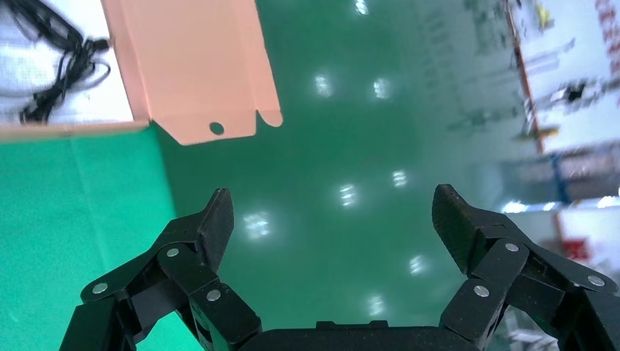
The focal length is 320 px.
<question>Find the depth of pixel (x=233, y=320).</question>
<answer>around 74 mm</answer>
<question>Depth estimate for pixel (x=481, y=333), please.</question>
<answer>around 68 mm</answer>
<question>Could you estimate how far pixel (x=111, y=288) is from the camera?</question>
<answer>around 86 mm</answer>
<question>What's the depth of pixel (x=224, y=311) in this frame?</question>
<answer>around 76 mm</answer>
